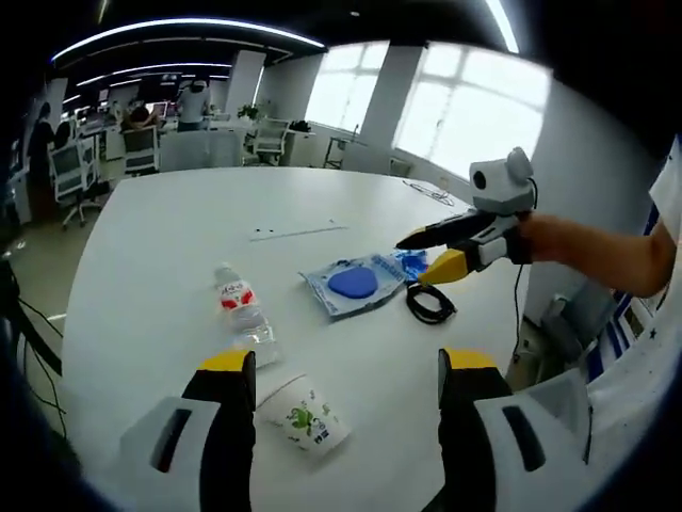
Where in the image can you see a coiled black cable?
[429, 303]

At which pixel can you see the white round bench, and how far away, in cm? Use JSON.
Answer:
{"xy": [171, 256], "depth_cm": 34.6}

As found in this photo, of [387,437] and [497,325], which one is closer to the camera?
[387,437]

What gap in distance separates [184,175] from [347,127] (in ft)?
10.64

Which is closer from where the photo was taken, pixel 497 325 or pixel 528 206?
pixel 528 206

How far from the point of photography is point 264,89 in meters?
4.76

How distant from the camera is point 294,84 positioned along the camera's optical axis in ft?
13.10

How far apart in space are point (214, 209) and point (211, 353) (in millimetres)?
434

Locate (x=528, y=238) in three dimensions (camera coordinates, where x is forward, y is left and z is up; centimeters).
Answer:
(20.2, -21.5, 1.9)

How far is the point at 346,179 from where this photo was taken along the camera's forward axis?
3.771ft

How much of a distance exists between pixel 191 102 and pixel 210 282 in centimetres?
250.6

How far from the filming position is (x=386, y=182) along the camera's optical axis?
1384mm

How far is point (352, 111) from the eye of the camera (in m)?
3.17

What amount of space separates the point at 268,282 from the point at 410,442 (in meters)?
0.34

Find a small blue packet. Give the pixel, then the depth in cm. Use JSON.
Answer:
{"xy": [411, 262], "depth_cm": 55.8}

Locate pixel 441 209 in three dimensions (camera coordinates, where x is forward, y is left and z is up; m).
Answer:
(1.238, -0.566, 0.267)

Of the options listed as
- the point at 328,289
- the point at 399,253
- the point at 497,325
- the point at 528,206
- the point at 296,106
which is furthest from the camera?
the point at 296,106

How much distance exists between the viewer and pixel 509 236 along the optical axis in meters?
0.19

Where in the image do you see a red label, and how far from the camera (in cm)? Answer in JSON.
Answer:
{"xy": [236, 296], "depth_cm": 26.7}

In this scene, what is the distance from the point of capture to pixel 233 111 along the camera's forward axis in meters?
4.24

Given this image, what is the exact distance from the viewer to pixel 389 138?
274.4cm
